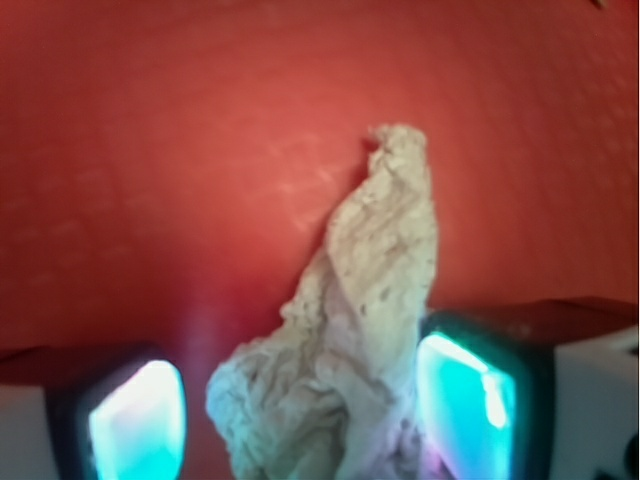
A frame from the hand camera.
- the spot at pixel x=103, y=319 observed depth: 8.7 centimeters.
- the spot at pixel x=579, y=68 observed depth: 10.0 centimeters.
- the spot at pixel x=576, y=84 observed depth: 10.0 centimeters.
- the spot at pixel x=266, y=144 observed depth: 9.2 centimeters.
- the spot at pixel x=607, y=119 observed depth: 10.1 centimeters.
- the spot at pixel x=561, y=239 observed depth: 9.8 centimeters.
